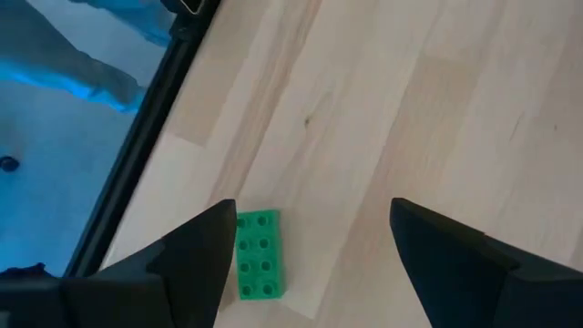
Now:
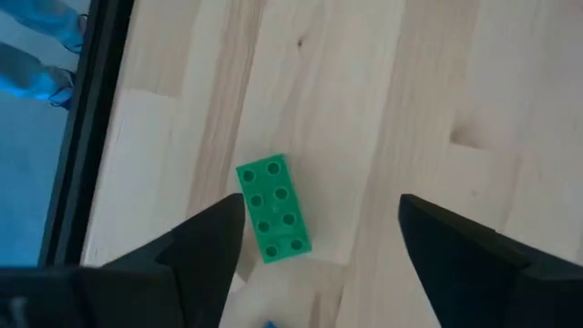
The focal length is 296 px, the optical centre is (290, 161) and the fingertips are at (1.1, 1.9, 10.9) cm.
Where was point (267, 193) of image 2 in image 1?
[253, 240]
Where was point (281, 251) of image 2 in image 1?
[254, 292]
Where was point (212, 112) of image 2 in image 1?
[227, 165]
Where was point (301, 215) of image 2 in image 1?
[276, 264]
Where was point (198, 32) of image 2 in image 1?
[229, 100]
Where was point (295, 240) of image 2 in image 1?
[267, 285]
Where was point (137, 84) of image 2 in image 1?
[177, 130]
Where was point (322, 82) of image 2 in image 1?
[319, 155]
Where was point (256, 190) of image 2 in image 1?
[244, 236]
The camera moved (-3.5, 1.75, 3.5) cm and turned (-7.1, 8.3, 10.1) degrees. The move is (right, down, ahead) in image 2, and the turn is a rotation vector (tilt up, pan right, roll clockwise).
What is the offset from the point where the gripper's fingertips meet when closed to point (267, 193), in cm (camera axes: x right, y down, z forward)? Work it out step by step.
Match in image 1: (253, 240)
Lens distortion: small
With the camera's turn undone = (253, 240) rotated by (7.1, -8.3, -10.1) degrees = (222, 212)
Disparity in x = 222 - 267 = -45 px
Pixels from centre = 222 - 290 = -68 px
Depth = (focal length * move right - pixels from centre * move ahead) / disparity = (296 * (-3.5) - (-68) * 3.5) / (-45) = (-1036 - (-238)) / (-45) = -798 / (-45) = 17.7 cm
Right of the camera = (x - centre x) * depth / focal length = (267 - 290) * 17.7 / 296 = -1.4 cm
Down from the camera = (y - centre y) * depth / focal length = (193 - 161) * 17.7 / 296 = 1.9 cm
Offset = (right, down, depth) - fingertips = (-1.4, 1.9, 17.7) - (1.1, 1.9, 10.9) = (-2.5, 0.0, 6.8) cm
Between the fingers? no
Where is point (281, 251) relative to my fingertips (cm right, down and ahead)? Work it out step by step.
Match in image 1: (254, 292)
Lens distortion: small
With the camera's turn undone = (254, 292) rotated by (7.1, -8.3, -10.1) degrees = (232, 261)
Disparity in x = 232 - 281 = -49 px
Pixels from centre = 232 - 290 = -58 px
Depth = (focal length * move right - pixels from centre * move ahead) / disparity = (296 * (-3.5) - (-58) * 3.5) / (-49) = (-1036 - (-203)) / (-49) = -833 / (-49) = 17.0 cm
Right of the camera = (x - centre x) * depth / focal length = (281 - 290) * 17.0 / 296 = -0.5 cm
Down from the camera = (y - centre y) * depth / focal length = (251 - 161) * 17.0 / 296 = 5.2 cm
Offset = (right, down, depth) - fingertips = (-0.5, 5.2, 17.0) - (1.1, 1.9, 10.9) = (-1.6, 3.3, 6.1) cm
Between the fingers? no
